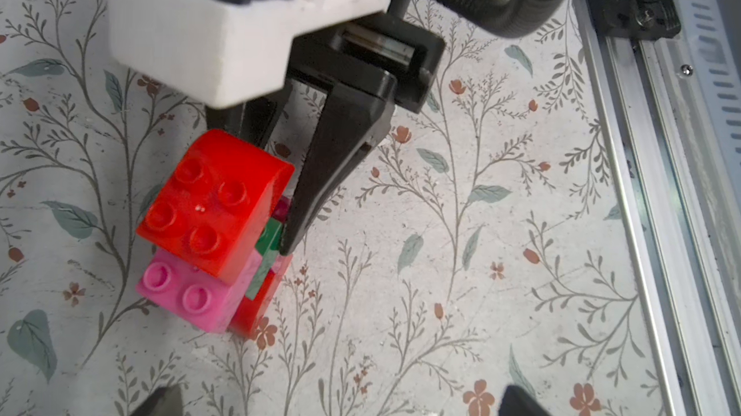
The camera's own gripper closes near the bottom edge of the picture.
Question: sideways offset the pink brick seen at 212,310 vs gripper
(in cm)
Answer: Left: 4.1 centimetres.

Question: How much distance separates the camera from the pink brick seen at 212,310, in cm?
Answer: 12.9 centimetres.

